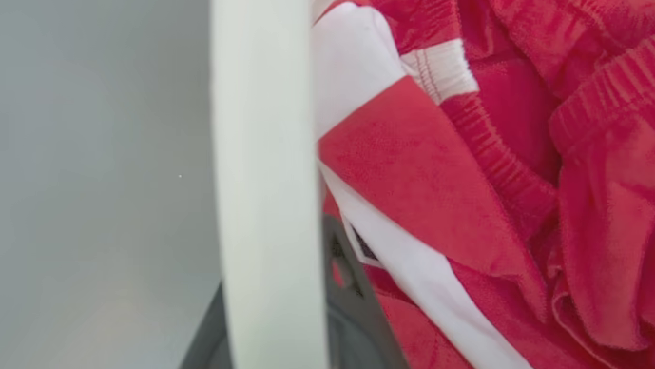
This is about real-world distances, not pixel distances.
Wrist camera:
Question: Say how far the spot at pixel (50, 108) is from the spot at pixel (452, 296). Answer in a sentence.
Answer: As the crow flies, the spot at pixel (50, 108) to the spot at pixel (452, 296) is 17.7 cm.

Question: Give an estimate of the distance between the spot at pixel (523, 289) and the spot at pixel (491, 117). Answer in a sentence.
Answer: The estimated distance from the spot at pixel (491, 117) to the spot at pixel (523, 289) is 5.3 cm.

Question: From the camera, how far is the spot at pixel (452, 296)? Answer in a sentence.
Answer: The spot at pixel (452, 296) has a depth from the camera of 14.1 cm.

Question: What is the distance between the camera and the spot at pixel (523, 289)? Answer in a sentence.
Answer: The z-distance from the camera to the spot at pixel (523, 289) is 14.1 cm.

